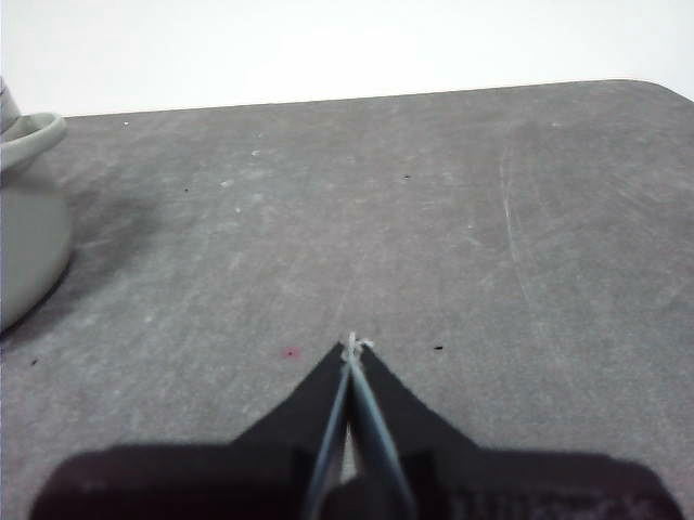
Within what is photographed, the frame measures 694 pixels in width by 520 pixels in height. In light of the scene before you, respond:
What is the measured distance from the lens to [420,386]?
0.265m

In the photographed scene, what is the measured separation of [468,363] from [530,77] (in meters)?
0.557

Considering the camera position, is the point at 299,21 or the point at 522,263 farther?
the point at 299,21

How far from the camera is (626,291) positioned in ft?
1.044

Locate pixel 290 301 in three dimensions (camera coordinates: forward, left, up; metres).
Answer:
(0.332, 0.045, -0.030)

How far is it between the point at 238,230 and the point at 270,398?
7.52 inches

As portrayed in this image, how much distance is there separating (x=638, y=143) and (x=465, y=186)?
0.675 ft

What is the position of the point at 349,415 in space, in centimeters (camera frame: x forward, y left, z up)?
(11.8, 0.1, -3.8)

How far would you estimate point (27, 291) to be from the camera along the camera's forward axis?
0.312 metres

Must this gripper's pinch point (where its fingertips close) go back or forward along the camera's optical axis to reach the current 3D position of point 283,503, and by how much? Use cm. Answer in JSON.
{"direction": "back", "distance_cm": 8.0}

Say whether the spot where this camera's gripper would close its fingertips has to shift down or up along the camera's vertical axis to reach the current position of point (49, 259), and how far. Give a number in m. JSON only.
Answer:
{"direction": "up", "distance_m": 0.025}

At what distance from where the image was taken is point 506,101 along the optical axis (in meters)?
0.665

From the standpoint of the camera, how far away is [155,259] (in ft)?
1.271

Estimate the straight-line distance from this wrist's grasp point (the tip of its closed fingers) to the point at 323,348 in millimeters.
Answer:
164

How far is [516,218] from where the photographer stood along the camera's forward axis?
1.326 feet

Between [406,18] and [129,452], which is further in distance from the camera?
[406,18]

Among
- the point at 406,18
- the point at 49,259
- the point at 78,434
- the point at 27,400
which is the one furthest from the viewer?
the point at 406,18

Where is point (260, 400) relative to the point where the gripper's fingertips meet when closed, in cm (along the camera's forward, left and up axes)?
(13.0, 5.1, -5.1)

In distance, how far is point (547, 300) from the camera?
316mm

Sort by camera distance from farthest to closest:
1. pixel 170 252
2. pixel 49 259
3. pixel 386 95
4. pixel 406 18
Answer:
pixel 386 95 → pixel 406 18 → pixel 170 252 → pixel 49 259

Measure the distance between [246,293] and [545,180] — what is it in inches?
11.60

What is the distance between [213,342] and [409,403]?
233mm

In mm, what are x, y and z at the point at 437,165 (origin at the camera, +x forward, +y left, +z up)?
(502, -84, 96)

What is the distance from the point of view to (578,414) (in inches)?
9.63

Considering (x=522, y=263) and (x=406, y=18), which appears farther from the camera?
(x=406, y=18)

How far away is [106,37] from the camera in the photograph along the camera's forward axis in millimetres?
661

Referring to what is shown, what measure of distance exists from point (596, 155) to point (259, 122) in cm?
41.1
